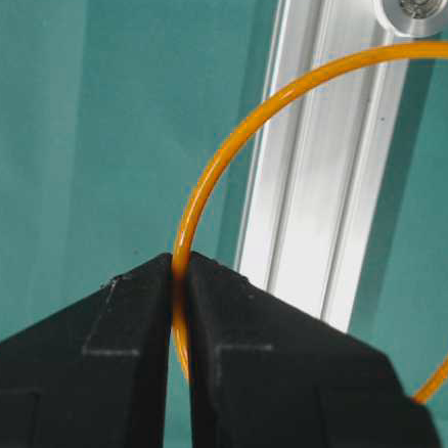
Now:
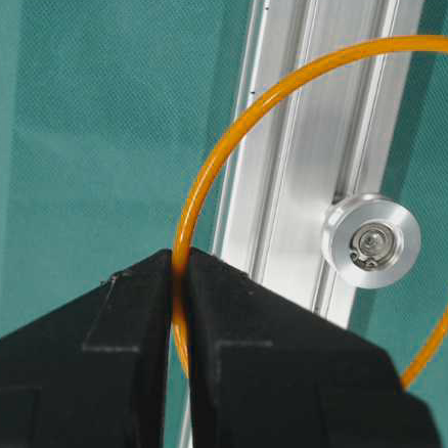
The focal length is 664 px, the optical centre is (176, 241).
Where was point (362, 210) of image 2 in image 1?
out of view
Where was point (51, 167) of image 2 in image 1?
out of view
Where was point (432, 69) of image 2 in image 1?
out of view
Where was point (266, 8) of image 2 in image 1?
out of view
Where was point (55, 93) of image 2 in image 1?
out of view
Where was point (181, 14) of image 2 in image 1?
out of view
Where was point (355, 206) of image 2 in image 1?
out of view
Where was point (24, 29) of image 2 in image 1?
out of view
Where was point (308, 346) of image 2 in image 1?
on the gripper
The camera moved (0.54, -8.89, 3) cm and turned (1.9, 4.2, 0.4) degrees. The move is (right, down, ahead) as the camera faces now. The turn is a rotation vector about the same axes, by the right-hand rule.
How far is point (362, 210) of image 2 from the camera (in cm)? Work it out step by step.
In image 1: out of view, so can't triangulate
Depth by eye ≈ 22.7 cm
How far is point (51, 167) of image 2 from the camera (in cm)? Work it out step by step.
In image 1: out of view, so can't triangulate
Depth by eye ≈ 28.6 cm
